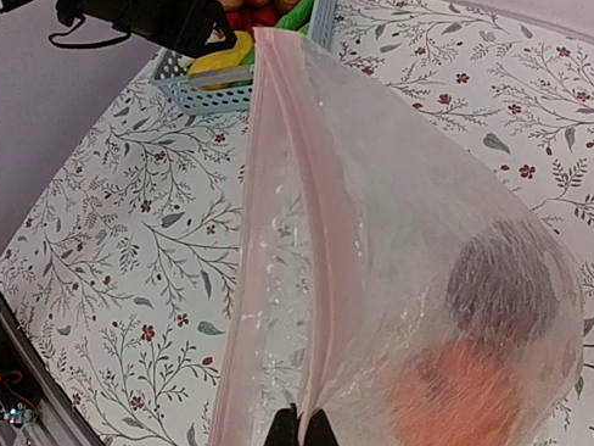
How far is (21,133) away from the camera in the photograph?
56.9cm

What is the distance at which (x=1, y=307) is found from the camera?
20.07 inches

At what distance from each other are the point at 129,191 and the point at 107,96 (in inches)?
10.72

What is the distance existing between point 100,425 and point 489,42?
64.6cm

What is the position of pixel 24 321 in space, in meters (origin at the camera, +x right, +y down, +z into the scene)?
(-0.380, 0.140, 0.485)

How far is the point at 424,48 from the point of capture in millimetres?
477

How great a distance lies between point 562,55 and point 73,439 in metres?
0.736

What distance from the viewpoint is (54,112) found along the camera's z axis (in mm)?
603

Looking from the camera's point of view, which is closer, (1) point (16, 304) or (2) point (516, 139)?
(2) point (516, 139)

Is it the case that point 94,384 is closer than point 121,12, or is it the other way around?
point 121,12

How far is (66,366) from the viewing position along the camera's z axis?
1.417ft

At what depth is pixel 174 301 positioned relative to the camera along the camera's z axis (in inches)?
16.74

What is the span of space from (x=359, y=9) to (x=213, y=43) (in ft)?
0.810

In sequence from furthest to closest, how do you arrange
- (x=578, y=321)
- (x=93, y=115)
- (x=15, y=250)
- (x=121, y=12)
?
(x=93, y=115) → (x=15, y=250) → (x=121, y=12) → (x=578, y=321)

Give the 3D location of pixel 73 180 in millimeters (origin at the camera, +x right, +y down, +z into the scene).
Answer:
(-345, -63, 576)

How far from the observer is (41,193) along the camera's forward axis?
2.103 feet

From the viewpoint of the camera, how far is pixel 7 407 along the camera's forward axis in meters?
0.404

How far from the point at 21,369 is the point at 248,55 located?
50.4 cm

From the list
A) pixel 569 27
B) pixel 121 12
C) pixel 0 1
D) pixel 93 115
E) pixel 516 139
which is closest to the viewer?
pixel 0 1

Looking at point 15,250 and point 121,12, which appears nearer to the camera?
point 121,12

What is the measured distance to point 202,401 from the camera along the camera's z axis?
36.8cm

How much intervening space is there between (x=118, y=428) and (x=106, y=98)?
55.7 cm

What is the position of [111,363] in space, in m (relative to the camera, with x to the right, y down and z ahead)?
(-0.207, 0.158, 0.415)
